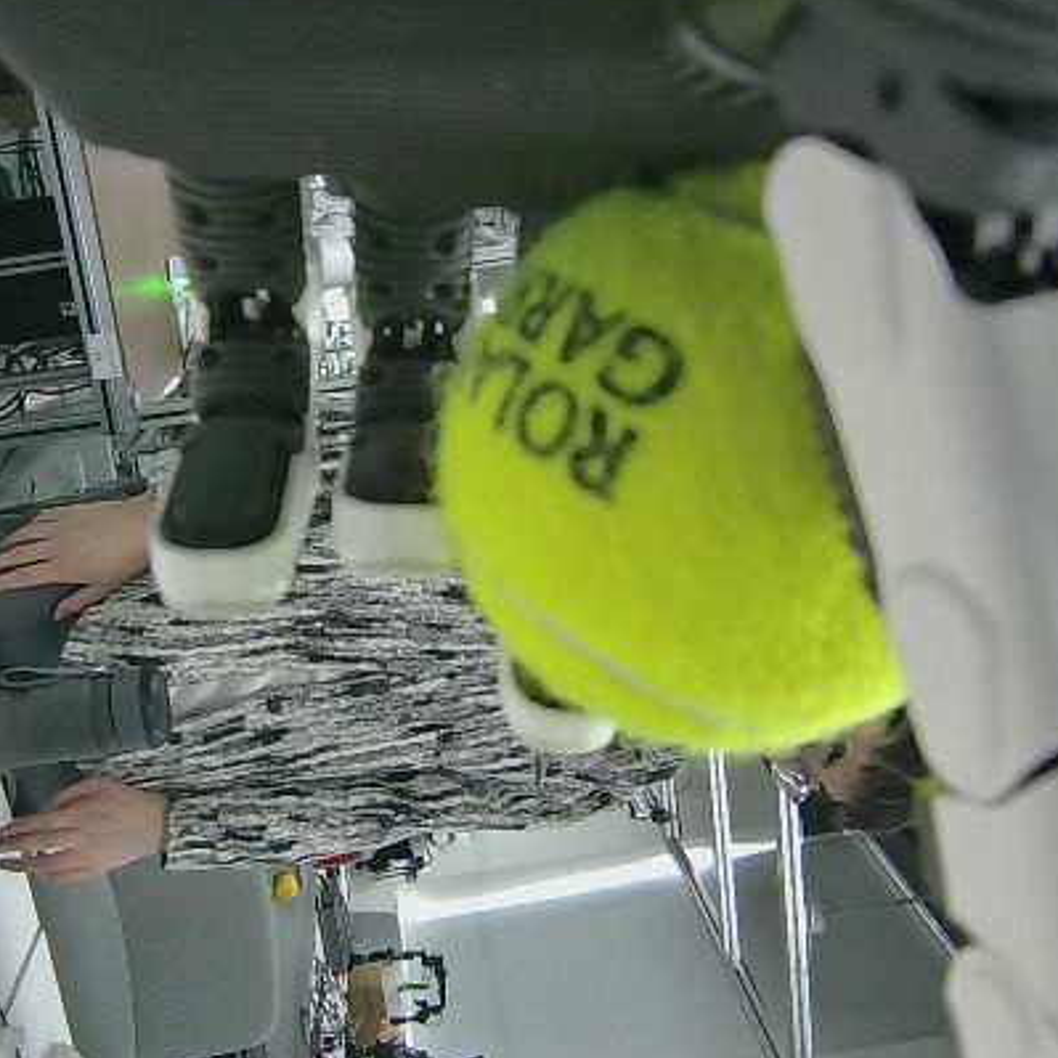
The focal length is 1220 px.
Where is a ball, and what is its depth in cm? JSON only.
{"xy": [640, 494], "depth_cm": 9.8}
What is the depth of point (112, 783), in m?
1.161
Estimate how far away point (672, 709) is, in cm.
10.7
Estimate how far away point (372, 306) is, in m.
0.187
